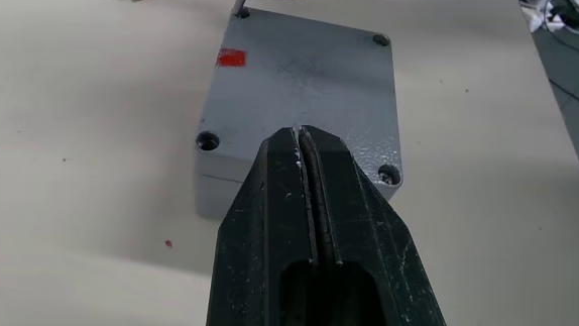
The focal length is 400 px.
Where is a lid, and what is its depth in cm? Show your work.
Location: (305, 83)
Edges: (209, 91), (395, 110)
Apparent span = sqrt((395 - 209)^2 + (110 - 91)^2) = 187 px
Physical span: about 6.8 cm
Distance = focal length * physical span / apparent span = 400 * 6.8 / 187 = 14.5 cm
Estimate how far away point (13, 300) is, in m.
0.129
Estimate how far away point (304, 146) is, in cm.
8.3
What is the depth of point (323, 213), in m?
0.064
